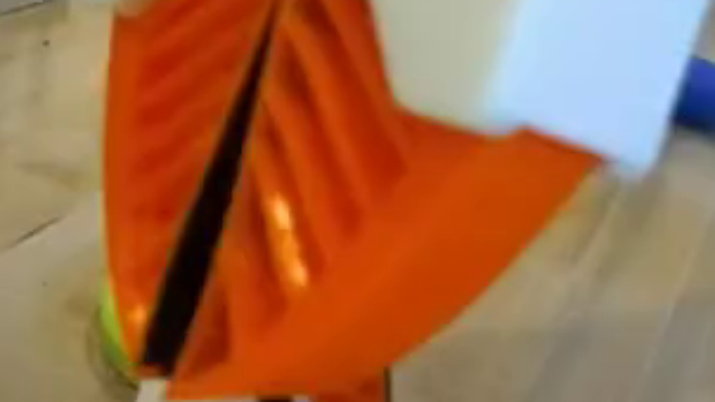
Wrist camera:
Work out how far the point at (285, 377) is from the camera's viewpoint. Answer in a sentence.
In this image, the depth of the point at (285, 377) is roughly 12.0 cm.
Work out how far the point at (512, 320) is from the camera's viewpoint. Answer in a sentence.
In this image, the depth of the point at (512, 320) is roughly 42.1 cm.
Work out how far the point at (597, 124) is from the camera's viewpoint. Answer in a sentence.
In this image, the depth of the point at (597, 124) is roughly 10.0 cm.
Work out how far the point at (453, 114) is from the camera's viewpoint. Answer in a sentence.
In this image, the depth of the point at (453, 114) is roughly 9.4 cm.
